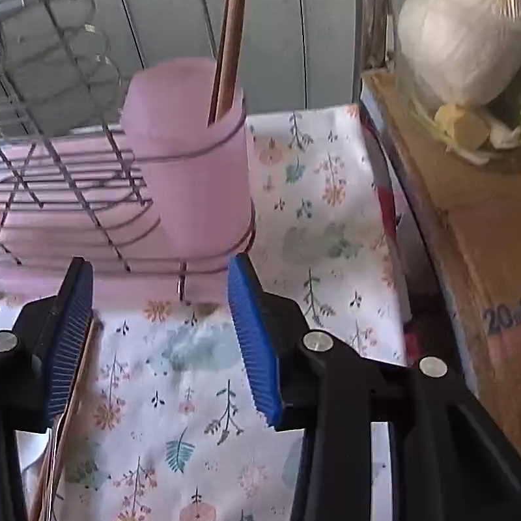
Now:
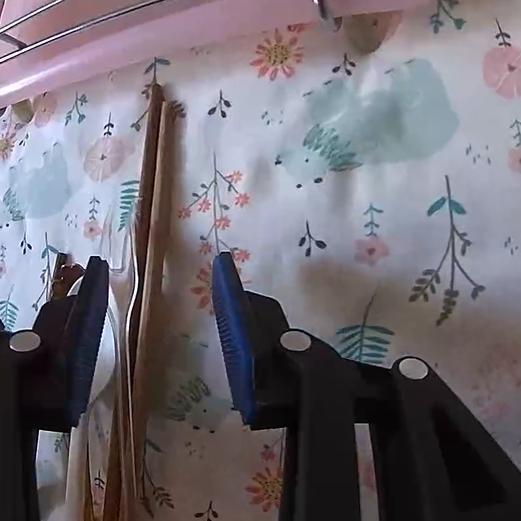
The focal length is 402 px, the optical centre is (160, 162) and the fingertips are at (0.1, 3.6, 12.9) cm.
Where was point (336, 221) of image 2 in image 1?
[171, 393]
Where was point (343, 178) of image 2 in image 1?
[177, 374]
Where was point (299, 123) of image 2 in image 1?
[161, 345]
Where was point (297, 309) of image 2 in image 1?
[146, 430]
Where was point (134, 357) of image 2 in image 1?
[57, 445]
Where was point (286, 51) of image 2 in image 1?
[163, 308]
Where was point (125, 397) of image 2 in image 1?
[49, 466]
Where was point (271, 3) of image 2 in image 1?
[158, 290]
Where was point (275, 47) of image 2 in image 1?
[158, 305]
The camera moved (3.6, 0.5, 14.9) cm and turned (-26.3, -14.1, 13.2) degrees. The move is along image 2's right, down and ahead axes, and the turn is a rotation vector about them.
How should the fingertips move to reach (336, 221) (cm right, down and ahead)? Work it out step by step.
Same point in image 1: (171, 393)
Lens distortion: too large to triangulate
Depth ≈ 12.2 cm
Right of the camera ≈ 5.8 cm
Down from the camera ≈ 1.9 cm
Offset = (right, down, depth) − fingertips = (5.8, 1.9, 12.2) − (0.1, 3.6, 12.9) = (5.7, -1.7, -0.7) cm
Between the fingers? no
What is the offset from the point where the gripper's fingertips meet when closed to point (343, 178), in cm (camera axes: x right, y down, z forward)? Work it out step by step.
Same point in image 1: (177, 374)
Lens distortion: large, but it has little effect on this depth
Corrected for the turn = (177, 374) rotated by (26.3, 14.1, -13.2) degrees = (297, 158)
Parallax in x = 297 − 343 = -46 px
Pixels from centre = 297 − 160 = 137 px
Depth = (focal length × move right − pixels from centre × move ahead) / parallax = (402 × 3.6 − 137 × 14.9) / (-46) = (1447.2 − 2041.3) / (-46) = -594.1 / (-46) = 12.9 cm
Right of the camera ≈ 6.3 cm
Down from the camera ≈ 0.6 cm
Offset = (right, down, depth) − fingertips = (6.3, 0.6, 12.9) − (0.1, 3.6, 12.9) = (6.2, -3.0, 0.0) cm
Between the fingers? no
